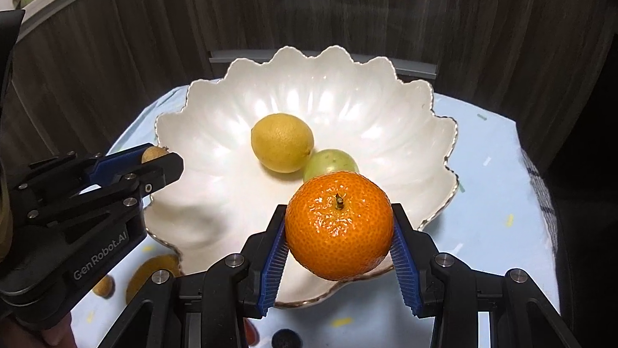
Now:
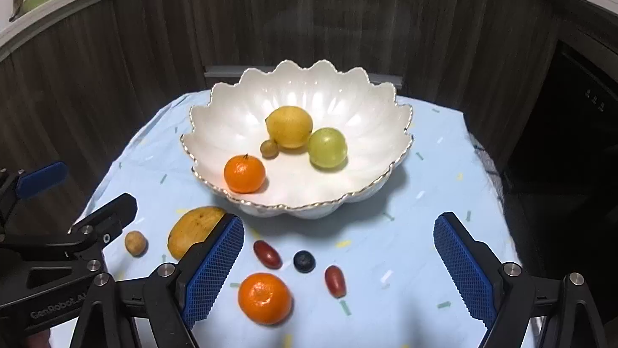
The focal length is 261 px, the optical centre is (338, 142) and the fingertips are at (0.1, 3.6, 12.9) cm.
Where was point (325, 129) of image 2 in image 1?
[327, 151]
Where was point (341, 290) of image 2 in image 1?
out of view
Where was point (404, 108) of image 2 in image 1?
[446, 123]
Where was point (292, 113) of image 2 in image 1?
[281, 127]
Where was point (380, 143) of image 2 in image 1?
[408, 171]
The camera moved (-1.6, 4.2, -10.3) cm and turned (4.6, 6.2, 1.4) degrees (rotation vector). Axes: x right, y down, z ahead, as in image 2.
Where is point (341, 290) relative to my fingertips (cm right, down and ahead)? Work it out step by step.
Same point in image 1: out of view, so can't triangulate
Depth by eye: about 20.2 cm
Right of the camera: about 0.3 cm
Down from the camera: about 12.9 cm
Offset = (right, down, depth) - fingertips = (0.3, 12.9, 20.2) - (0.1, 3.6, 12.9) = (0.2, 9.3, 7.3) cm
If I closed now, would that point be between the fingertips? no
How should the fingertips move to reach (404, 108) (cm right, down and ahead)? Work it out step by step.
Same point in image 1: (446, 123)
Lens distortion: small
With the camera's turn undone = (446, 123) rotated by (-4.6, -6.2, -1.4) degrees = (414, 142)
Parallax in y = 142 - 108 = 34 px
Pixels from centre = 142 - 142 = 0 px
Depth = (focal length * move down - pixels from centre * move ahead) / parallax = (261 * 4.2 - 0 * (-10.3)) / 34 = (1096.2 - 0) / 34 = 1096.2 / 34 = 32.2 cm
Right of the camera: about 8.4 cm
Down from the camera: about -4.3 cm
Offset = (right, down, depth) - fingertips = (8.4, -4.3, 32.2) - (0.1, 3.6, 12.9) = (8.3, -7.9, 19.3) cm
If I closed now, would that point be between the fingertips? no
